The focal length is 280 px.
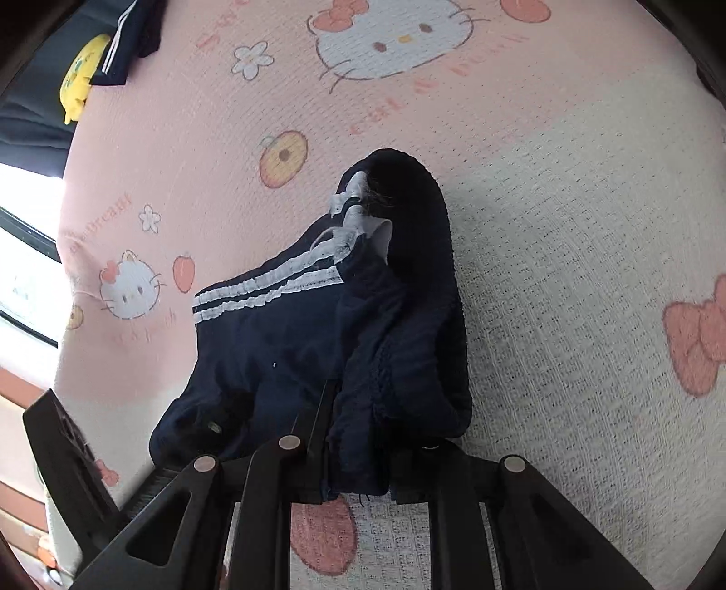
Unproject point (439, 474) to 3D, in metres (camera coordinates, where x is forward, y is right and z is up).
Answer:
(0.060, 0.020, -0.042)

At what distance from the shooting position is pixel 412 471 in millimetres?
68

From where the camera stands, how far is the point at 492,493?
0.06 meters

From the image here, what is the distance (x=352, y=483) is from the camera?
0.07 metres

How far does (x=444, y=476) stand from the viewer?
5.9 cm

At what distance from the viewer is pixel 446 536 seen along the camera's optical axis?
41 millimetres

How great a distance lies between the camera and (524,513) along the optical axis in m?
0.04

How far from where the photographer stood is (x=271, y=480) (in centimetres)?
5.6

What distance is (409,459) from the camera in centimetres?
7.1

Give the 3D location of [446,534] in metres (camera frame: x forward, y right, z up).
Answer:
(0.041, 0.017, -0.046)

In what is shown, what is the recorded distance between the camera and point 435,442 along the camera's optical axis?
0.248 feet

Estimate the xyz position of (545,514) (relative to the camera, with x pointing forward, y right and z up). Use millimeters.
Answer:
(43, 45, -51)
